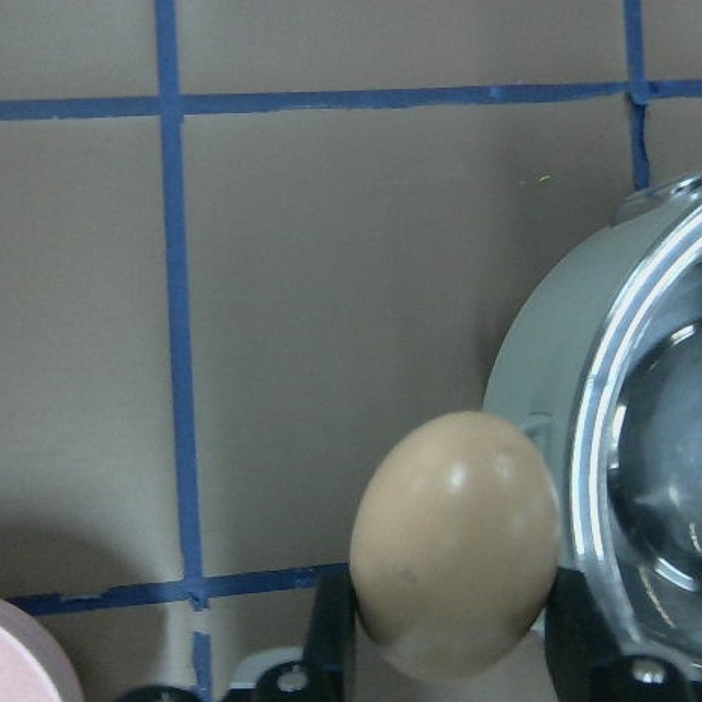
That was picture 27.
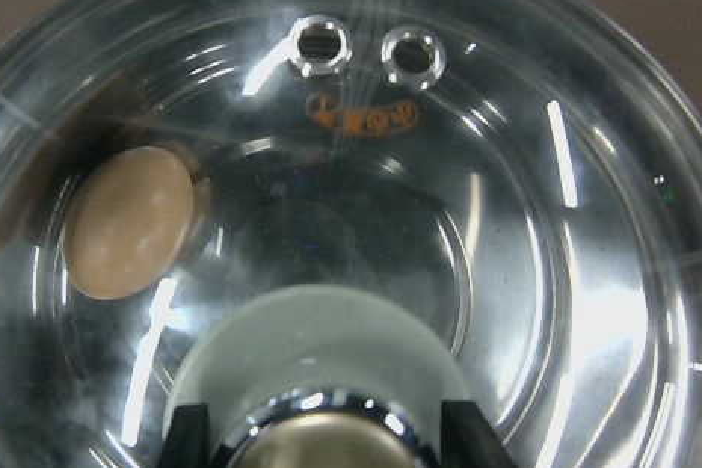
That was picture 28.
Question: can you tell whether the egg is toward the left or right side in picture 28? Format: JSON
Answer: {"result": "left"}

